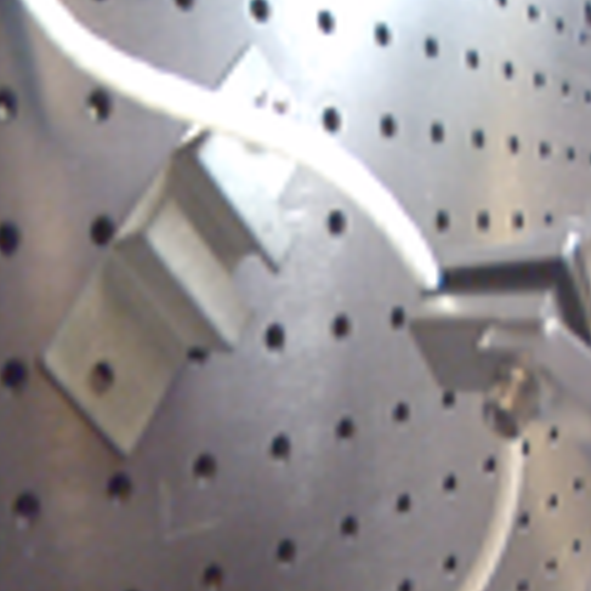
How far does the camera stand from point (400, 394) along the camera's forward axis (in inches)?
7.89

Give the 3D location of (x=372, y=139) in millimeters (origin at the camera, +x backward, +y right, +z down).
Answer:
(-194, 25, -39)

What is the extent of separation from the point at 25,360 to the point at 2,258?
0.062ft

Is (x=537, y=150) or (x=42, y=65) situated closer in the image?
(x=42, y=65)

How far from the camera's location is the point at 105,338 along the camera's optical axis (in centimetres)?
14.0

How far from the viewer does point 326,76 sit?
0.603ft

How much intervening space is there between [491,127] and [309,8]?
9.3 centimetres

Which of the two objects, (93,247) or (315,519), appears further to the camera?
(315,519)

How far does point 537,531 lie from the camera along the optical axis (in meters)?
0.25

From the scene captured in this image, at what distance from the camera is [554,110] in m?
0.26

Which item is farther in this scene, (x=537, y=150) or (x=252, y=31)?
(x=537, y=150)

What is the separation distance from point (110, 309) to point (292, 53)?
8.1cm

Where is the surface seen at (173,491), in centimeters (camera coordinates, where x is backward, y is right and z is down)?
(-15.4, -3.3, 3.9)

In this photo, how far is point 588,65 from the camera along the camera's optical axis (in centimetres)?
28.5

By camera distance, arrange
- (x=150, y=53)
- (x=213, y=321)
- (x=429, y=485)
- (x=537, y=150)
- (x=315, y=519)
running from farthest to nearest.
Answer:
(x=537, y=150), (x=429, y=485), (x=315, y=519), (x=150, y=53), (x=213, y=321)

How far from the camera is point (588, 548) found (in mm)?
280

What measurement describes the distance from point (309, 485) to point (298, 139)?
8.8 cm

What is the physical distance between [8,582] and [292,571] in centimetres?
8.4

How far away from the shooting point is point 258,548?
0.17 metres

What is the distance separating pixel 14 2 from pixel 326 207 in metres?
0.10

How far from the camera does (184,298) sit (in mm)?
130

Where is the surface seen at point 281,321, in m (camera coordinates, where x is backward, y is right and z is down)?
(-0.174, -0.004, 0.006)

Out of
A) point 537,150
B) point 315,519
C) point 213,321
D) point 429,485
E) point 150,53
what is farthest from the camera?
point 537,150
